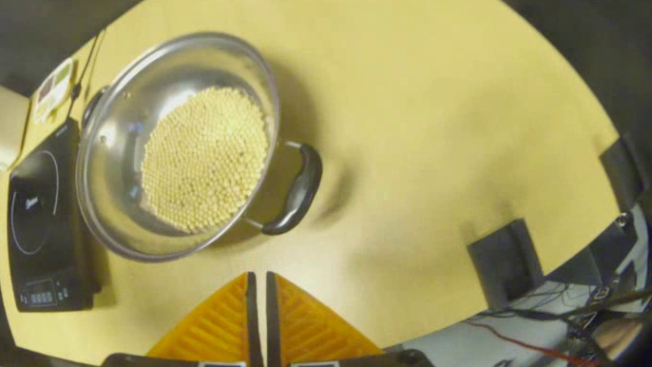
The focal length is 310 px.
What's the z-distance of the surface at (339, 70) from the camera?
315 millimeters

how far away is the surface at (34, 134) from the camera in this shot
464 millimeters

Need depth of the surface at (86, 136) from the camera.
275 millimeters

